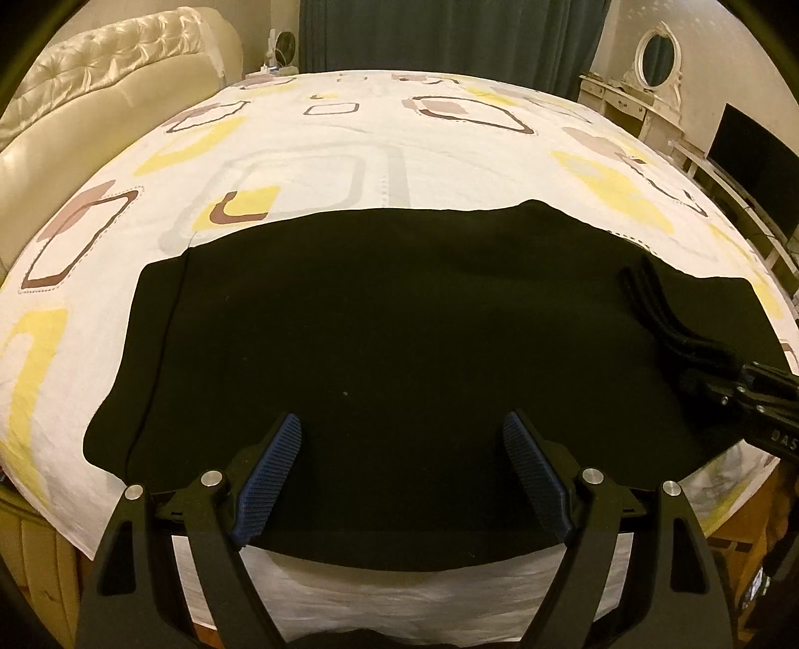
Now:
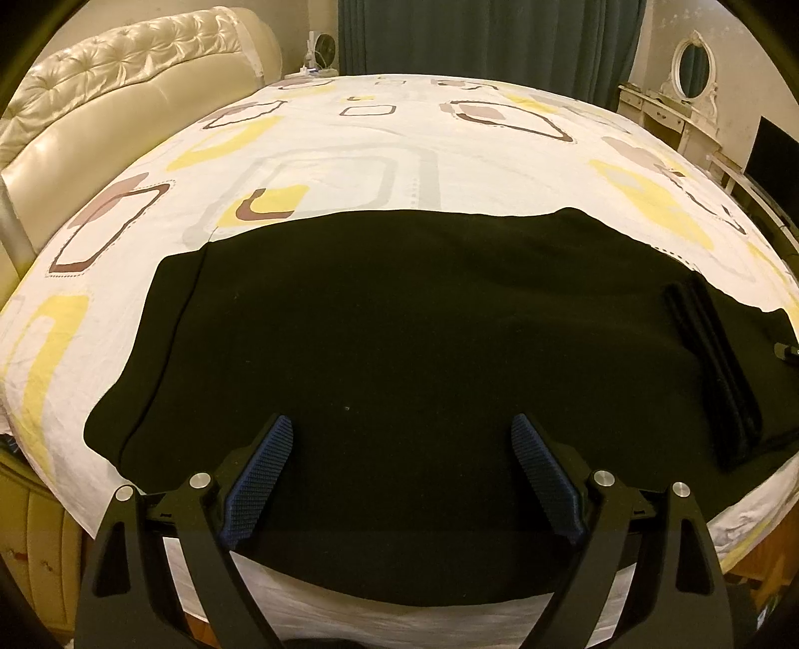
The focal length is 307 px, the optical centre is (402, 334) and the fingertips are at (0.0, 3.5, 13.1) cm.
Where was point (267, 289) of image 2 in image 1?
[256, 291]
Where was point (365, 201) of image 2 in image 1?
[338, 200]
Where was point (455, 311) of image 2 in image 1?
[434, 303]
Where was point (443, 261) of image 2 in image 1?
[419, 256]
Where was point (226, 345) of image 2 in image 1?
[221, 347]
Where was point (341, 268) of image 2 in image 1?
[326, 267]
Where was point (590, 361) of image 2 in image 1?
[560, 342]
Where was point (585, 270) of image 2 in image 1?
[550, 259]
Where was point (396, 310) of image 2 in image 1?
[380, 304]
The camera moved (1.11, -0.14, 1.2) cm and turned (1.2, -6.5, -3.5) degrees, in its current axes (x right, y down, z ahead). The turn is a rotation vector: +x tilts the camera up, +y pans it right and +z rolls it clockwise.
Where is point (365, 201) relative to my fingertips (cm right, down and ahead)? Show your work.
In image 1: (338, 200)
Lens distortion: too large to triangulate
Estimated depth ≈ 25.4 cm
Right of the camera ≈ -3.3 cm
Down from the camera ≈ -11.8 cm
Offset = (right, down, depth) - fingertips = (-3.3, -11.8, 25.4) - (0.0, 3.5, 13.1) = (-3.3, -15.3, 12.3) cm
If I closed now, would that point be between the fingertips? no
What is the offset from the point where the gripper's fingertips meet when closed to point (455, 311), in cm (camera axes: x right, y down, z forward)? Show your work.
In image 1: (434, 303)
Lens distortion: small
Corrected for the turn = (434, 303) rotated by (-1.2, 6.5, 3.5) degrees = (471, 312)
Disparity in x = 471 - 455 = 16 px
Pixels from centre = 471 - 402 = 69 px
Depth = (focal length × move right - pixels from centre × move ahead) / disparity = (307 × 1.11 - 69 × 1.2) / 16 = (340.77 - 82.8) / 16 = 257.97 / 16 = 16.1 cm
Right of the camera = (x - centre x) × depth / focal length = (455 - 402) × 16.1 / 307 = 2.8 cm
Down from the camera = (y - centre y) × depth / focal length = (311 - 334) × 16.1 / 307 = -1.2 cm
Offset = (right, down, depth) - fingertips = (2.8, -1.2, 16.1) - (0.0, 3.5, 13.1) = (2.8, -4.7, 3.0) cm
If I closed now, would that point be between the fingertips? no
